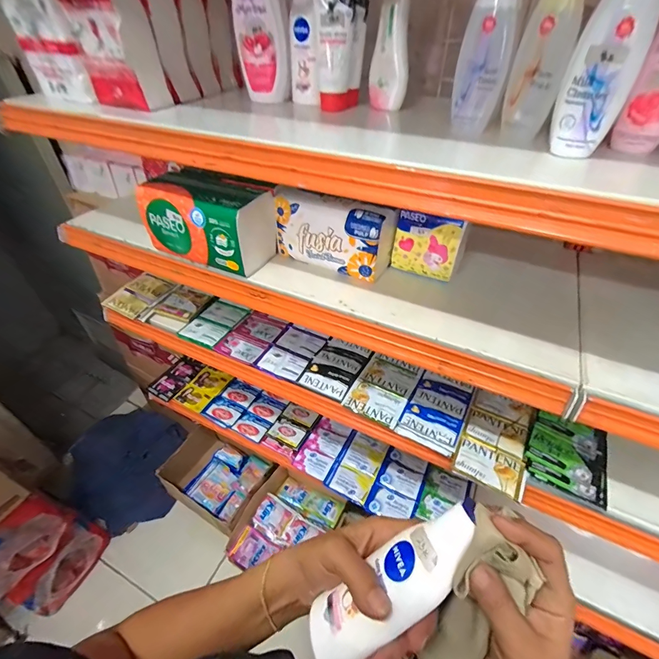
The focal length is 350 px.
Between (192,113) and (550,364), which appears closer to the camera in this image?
(550,364)

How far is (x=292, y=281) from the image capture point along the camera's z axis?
1.800ft

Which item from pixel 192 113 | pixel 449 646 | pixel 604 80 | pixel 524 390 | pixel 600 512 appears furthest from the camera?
pixel 192 113

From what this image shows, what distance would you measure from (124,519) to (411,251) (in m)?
1.545

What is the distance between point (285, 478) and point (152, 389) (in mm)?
578

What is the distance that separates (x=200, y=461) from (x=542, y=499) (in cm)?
123.0

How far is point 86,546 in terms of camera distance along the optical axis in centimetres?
124.4

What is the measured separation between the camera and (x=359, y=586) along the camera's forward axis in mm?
232

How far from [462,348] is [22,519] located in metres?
1.311

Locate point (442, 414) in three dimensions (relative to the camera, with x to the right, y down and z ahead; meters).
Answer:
(0.188, 0.140, 0.586)

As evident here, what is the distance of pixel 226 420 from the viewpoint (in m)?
0.940

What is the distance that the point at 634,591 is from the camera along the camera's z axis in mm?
686

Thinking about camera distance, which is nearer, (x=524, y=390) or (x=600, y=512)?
(x=524, y=390)

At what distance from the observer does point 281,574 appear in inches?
11.49

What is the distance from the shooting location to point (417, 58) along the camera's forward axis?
69.8cm

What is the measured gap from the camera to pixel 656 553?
0.477 meters

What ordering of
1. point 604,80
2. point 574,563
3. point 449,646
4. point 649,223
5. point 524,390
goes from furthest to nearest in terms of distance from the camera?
point 574,563 → point 524,390 → point 604,80 → point 649,223 → point 449,646

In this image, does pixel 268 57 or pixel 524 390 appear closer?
pixel 524 390

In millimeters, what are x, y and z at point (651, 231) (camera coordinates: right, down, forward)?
(248, -76, 273)

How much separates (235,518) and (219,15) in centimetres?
124.8

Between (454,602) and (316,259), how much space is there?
43.8cm

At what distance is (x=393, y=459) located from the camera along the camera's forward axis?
842 millimetres

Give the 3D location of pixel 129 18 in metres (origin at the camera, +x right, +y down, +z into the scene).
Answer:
(-0.249, -0.387, 0.439)
